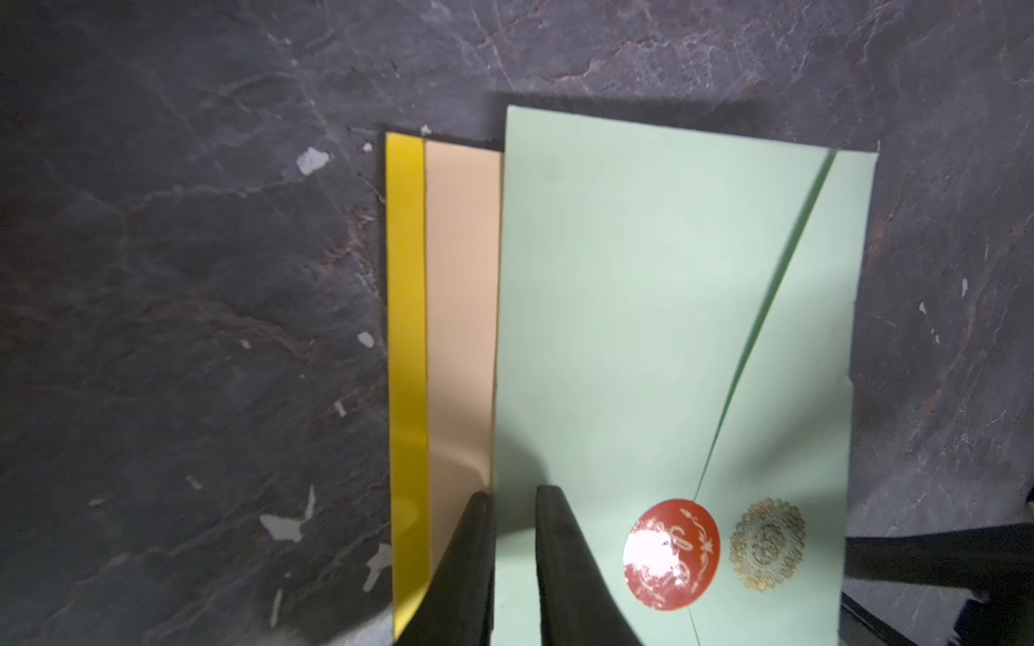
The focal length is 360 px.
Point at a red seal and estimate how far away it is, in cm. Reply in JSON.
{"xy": [669, 553], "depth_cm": 10.3}
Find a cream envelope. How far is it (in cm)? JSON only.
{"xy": [462, 307], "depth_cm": 8.9}
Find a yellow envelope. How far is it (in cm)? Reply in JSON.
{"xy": [407, 334], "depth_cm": 8.5}
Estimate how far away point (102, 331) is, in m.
0.066
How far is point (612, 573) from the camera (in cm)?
10.0
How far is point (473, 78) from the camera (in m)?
0.089
